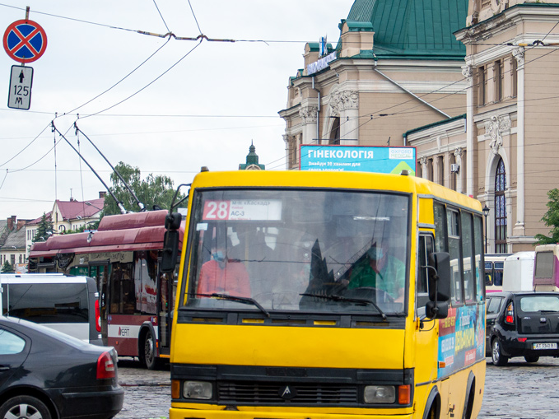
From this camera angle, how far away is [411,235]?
1048cm

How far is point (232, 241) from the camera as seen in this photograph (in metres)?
10.4

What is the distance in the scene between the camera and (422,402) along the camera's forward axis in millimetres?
10442

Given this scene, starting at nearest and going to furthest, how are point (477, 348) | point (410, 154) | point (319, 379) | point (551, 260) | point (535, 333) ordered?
point (319, 379)
point (477, 348)
point (535, 333)
point (551, 260)
point (410, 154)

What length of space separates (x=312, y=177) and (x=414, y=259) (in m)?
1.07

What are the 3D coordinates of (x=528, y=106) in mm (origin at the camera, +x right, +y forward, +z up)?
(11737, 61437, 4857)

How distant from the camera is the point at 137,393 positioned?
2105 cm

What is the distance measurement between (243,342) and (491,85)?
5772 cm

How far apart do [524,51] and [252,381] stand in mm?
52640

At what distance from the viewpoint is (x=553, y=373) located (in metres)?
25.9

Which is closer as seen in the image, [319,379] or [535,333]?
[319,379]

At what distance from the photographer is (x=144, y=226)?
28.8 m

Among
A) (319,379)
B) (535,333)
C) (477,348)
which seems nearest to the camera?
(319,379)

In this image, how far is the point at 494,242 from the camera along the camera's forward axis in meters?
67.0

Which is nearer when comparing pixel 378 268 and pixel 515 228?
pixel 378 268

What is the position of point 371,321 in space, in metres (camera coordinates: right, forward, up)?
(0.71, 10.03, -0.86)

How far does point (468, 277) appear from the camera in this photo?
13.2 meters

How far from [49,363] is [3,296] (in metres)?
11.8

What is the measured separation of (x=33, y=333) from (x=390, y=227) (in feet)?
15.0

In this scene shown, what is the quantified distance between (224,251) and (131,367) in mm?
19097

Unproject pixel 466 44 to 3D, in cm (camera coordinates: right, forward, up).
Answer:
(992, 6906, 878)

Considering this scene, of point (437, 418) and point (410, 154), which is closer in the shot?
point (437, 418)

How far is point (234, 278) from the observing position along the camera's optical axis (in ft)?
33.8
